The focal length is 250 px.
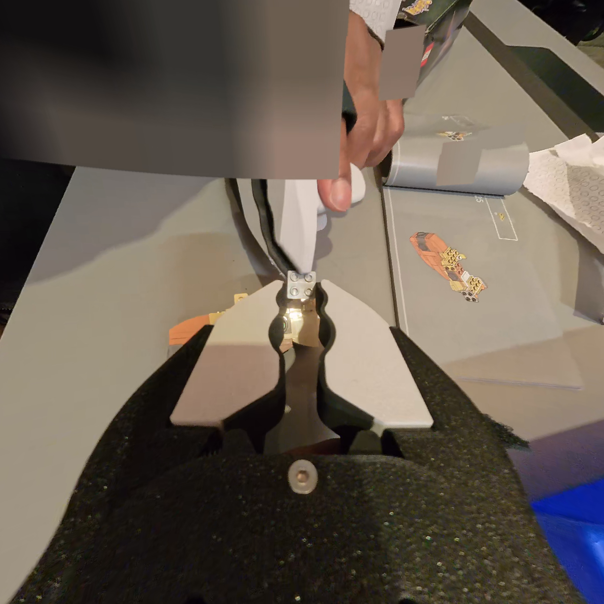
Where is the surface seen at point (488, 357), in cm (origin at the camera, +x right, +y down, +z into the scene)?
(13.2, 3.9, 18.0)

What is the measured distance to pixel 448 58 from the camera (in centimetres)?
40.2

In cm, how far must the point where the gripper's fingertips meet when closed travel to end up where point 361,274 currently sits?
8.1

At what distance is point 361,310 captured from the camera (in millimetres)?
104

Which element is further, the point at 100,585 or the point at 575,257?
the point at 575,257

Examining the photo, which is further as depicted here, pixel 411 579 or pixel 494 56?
pixel 494 56

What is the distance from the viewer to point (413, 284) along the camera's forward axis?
203 millimetres

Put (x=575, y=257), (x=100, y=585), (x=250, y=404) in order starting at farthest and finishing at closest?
(x=575, y=257) > (x=250, y=404) > (x=100, y=585)

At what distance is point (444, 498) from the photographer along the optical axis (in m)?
0.047

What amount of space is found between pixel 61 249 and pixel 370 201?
26.5cm

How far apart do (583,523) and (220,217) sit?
0.274 metres

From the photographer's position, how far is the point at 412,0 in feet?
0.959

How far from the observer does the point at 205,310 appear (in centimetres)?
18.4

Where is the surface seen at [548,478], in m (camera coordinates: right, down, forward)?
(0.147, 0.105, 0.151)

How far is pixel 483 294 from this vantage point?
20.4 cm

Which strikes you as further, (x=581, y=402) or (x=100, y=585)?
(x=581, y=402)

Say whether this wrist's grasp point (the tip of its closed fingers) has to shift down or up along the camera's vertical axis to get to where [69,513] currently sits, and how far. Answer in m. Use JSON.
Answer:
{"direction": "down", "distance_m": 0.049}

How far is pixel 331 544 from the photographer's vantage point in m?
0.041

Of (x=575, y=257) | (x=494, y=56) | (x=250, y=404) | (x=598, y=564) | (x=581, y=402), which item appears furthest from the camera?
(x=494, y=56)

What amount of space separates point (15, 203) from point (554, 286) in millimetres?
441

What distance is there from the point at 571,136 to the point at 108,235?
539 mm

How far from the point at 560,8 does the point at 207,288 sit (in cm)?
290.6

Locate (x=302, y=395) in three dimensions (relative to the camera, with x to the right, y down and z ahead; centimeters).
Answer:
(0.0, 6.0, 16.2)

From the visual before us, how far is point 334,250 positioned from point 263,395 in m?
0.167

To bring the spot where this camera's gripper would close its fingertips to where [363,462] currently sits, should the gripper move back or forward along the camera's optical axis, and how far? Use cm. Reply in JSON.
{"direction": "back", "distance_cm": 9.2}

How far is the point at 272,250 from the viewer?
0.469 feet

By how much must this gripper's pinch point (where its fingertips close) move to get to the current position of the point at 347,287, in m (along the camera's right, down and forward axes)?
(0.036, -0.002, 0.057)
